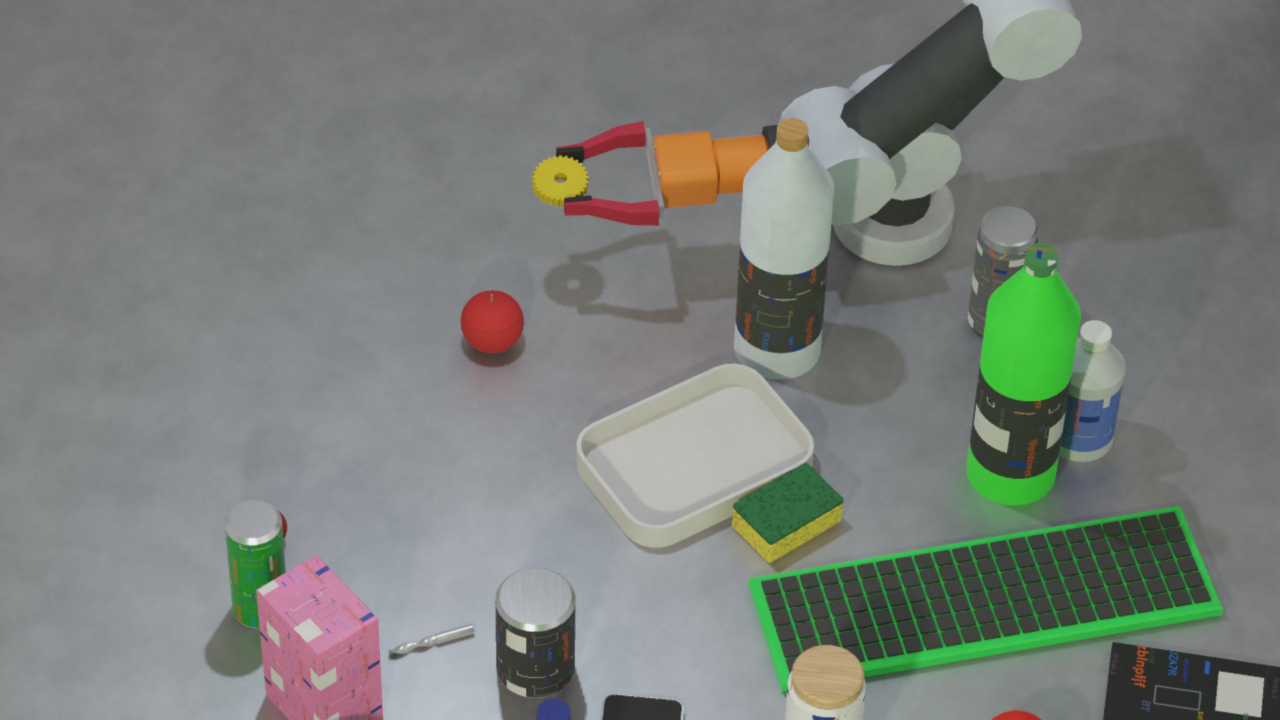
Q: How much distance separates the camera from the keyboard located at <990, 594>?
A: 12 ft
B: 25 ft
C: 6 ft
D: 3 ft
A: A
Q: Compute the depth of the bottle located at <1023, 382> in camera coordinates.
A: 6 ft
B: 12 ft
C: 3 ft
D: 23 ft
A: B
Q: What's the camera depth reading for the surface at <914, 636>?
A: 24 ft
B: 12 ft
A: B
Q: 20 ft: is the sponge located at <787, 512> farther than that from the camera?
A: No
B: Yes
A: A
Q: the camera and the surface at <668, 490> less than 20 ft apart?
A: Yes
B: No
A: A
